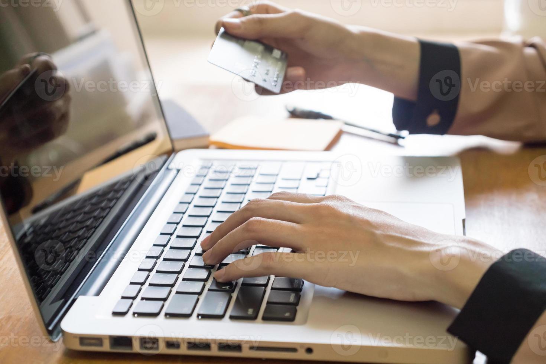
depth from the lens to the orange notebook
82.7 centimetres
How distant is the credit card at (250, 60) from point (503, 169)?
26.7 centimetres
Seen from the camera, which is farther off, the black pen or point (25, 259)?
the black pen
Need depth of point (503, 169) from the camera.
75.4 centimetres
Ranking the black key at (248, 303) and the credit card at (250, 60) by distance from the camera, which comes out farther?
the credit card
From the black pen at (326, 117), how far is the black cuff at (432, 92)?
12.2 centimetres
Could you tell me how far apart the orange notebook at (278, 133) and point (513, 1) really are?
39.1 centimetres
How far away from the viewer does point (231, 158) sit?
76.7 centimetres
